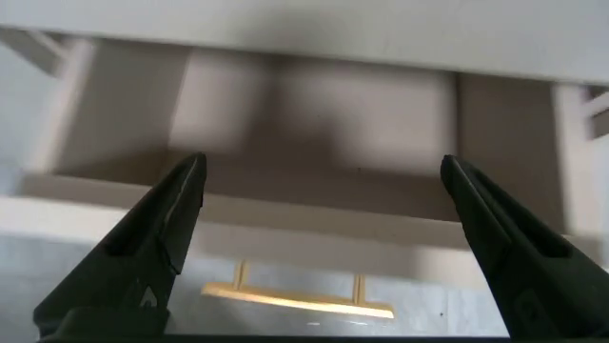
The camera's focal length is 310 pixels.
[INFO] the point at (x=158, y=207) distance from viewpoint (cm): 10.1
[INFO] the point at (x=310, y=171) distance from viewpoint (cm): 36.4
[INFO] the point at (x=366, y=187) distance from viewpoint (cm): 35.8
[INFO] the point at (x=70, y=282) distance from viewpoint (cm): 7.8
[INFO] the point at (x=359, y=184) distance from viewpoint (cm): 35.9
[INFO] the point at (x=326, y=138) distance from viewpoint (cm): 37.1
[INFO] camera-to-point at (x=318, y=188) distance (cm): 36.0
